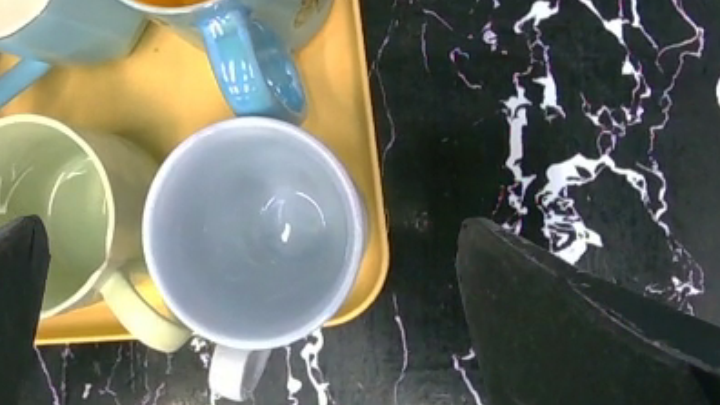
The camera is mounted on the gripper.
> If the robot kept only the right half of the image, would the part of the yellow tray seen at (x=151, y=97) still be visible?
no
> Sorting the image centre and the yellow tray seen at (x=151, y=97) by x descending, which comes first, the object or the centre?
the centre
